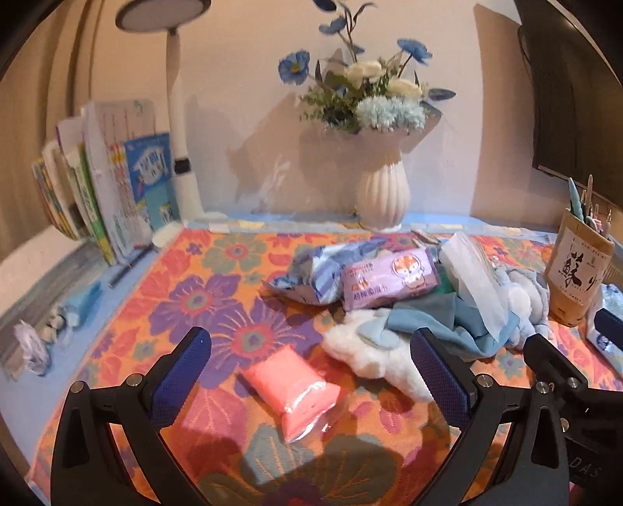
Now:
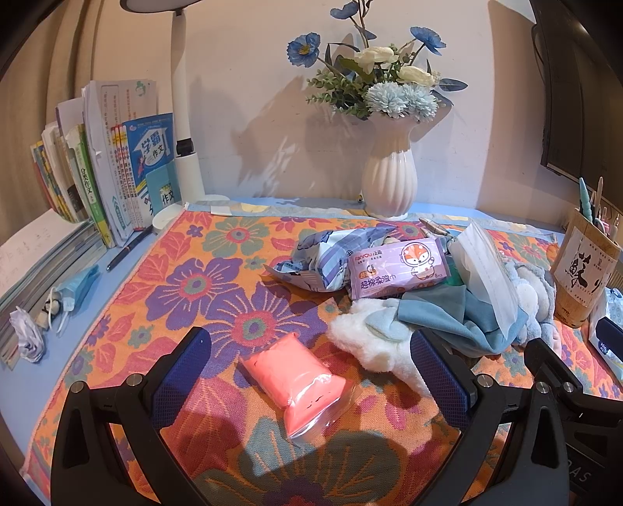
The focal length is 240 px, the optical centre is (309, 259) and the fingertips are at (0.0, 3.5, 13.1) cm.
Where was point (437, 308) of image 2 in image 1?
[426, 315]
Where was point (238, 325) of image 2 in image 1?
[237, 338]
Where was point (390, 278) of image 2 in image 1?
[382, 289]
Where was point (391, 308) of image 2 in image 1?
[381, 318]
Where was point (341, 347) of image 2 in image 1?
[335, 356]
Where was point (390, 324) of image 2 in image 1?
[381, 333]
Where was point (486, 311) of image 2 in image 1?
[476, 316]
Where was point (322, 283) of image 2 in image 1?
[316, 297]
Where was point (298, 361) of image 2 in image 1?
[294, 370]
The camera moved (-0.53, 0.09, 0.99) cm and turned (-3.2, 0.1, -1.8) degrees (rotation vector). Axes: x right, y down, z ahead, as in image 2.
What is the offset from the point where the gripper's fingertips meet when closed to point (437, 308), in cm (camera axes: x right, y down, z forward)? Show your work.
In image 1: (426, 315)
Lens distortion: too large to triangulate
Depth by eye: about 14.3 cm
Right of the camera: about 8.6 cm
Down from the camera: about 3.2 cm
From the fingertips = (right, down, depth) - fingertips = (8.6, 3.2, 14.3) - (0.0, 3.5, 13.1) = (8.6, -0.3, 1.2) cm
Between the fingers? no
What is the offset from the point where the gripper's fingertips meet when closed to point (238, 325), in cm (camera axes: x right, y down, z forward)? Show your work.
In image 1: (237, 338)
Lens distortion: small
With the camera's turn undone = (237, 338) rotated by (3.2, -0.1, 1.8) degrees = (236, 321)
Disparity in y = 321 - 325 = -4 px, too small to triangulate
Depth by eye: about 19.3 cm
Right of the camera: about -6.1 cm
Down from the camera: about 5.6 cm
From the fingertips = (right, down, depth) - fingertips = (-6.1, 5.6, 19.3) - (0.0, 3.5, 13.1) = (-6.1, 2.1, 6.2) cm
Between the fingers? no
